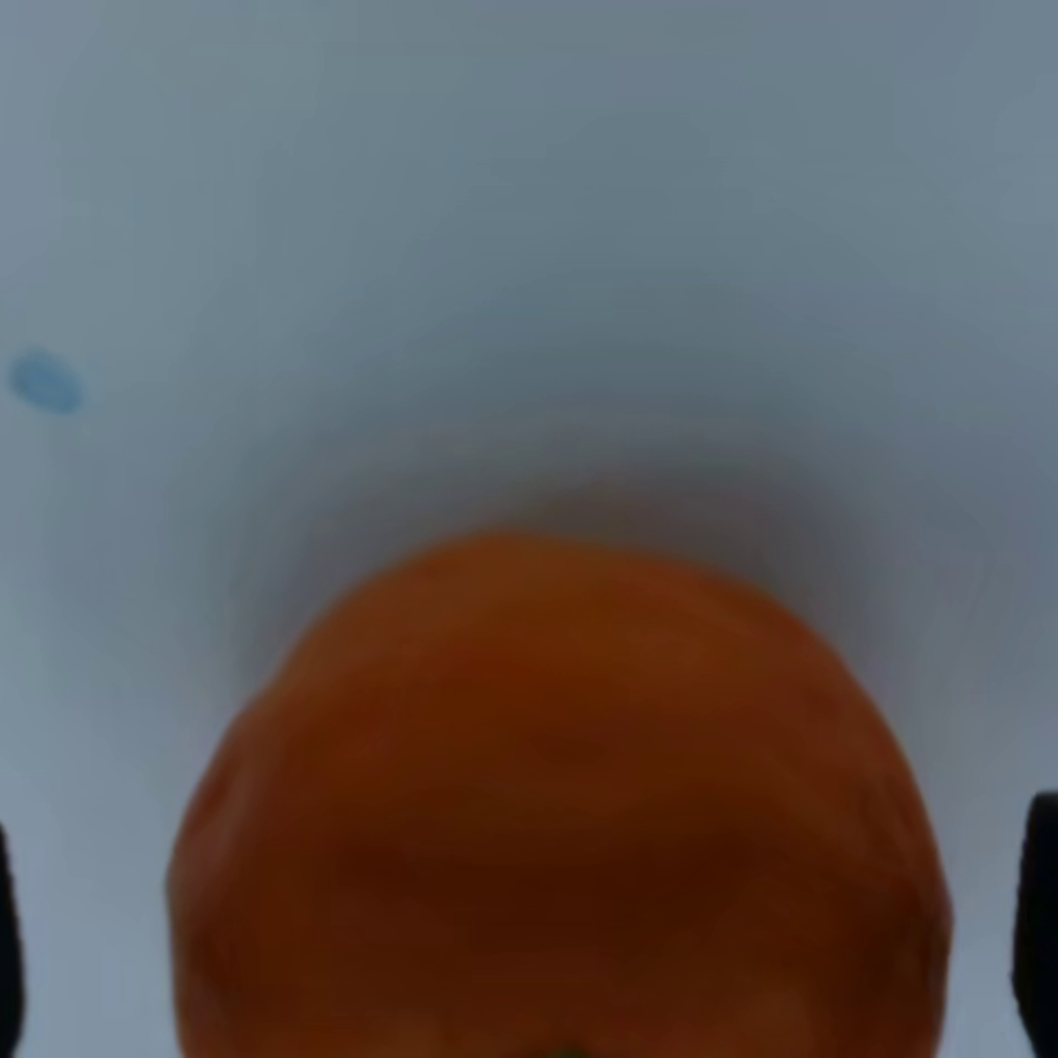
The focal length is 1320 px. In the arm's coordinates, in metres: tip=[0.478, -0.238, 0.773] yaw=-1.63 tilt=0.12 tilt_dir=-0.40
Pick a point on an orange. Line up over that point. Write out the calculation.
Orange: pixel (563, 814)
Where the gripper would land: (522, 879)
Offset right in the picture ≈ 0.002 m
Offset up in the picture ≈ 0.009 m
Picture right, in the arm's axes = (cos(yaw), sin(yaw)) = (cos(-1.63), sin(-1.63)) = (-0.059, -0.998)
Picture up, in the arm's axes = (-sin(yaw), cos(yaw)) = (0.998, -0.059)
Move = offset right × picture right + offset up × picture up = 0.002 × (-0.059, -0.998) + 0.009 × (0.998, -0.059) = (0.009, -0.003) m
New position = tip + move = (0.478, -0.238) + (0.009, -0.003) = (0.487, -0.241) m
Length of the move = √(0.009² + (-0.003)²) = 0.009 m
Lined up before moving (within 0.02 m)? 0.009 < 0.02, so yes
